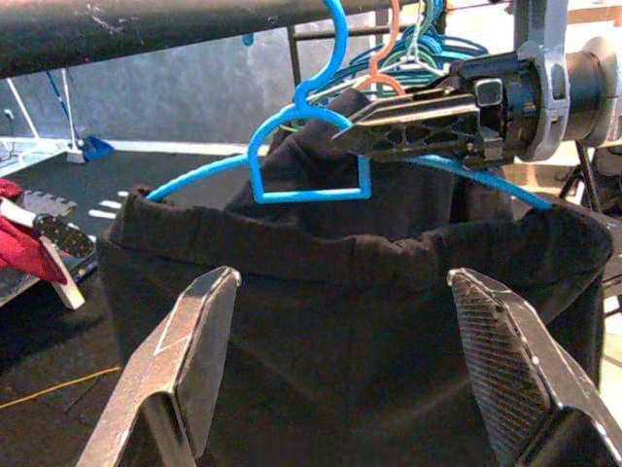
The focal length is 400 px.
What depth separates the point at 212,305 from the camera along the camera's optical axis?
0.087m

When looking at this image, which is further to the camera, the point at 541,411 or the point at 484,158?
the point at 484,158

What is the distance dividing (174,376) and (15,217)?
4.022 ft

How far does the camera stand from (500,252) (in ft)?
0.802

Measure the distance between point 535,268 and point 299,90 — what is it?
0.607 feet

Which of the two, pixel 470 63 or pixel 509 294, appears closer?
pixel 509 294

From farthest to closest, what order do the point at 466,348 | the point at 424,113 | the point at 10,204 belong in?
1. the point at 10,204
2. the point at 424,113
3. the point at 466,348

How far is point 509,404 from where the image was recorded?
0.077m

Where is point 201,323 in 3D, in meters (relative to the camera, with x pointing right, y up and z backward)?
(-0.023, -0.018, -0.080)

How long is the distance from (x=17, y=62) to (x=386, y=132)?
0.162 meters

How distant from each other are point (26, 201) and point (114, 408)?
4.470ft

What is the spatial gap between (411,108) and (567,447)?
0.177 m

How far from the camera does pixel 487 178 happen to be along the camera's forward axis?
0.247m

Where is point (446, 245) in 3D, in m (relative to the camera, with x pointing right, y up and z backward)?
(0.079, -0.007, -0.233)

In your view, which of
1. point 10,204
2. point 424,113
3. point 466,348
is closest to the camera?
point 466,348

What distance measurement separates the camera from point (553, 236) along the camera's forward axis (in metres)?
0.258

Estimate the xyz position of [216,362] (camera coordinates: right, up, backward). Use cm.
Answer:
(-2.1, -2.9, -8.7)

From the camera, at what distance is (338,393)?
288 millimetres

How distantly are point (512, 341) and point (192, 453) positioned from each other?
6.6 cm

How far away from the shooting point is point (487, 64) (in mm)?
215

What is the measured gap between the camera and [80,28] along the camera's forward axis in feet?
0.340

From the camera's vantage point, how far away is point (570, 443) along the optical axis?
65mm

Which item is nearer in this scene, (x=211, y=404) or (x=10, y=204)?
(x=211, y=404)
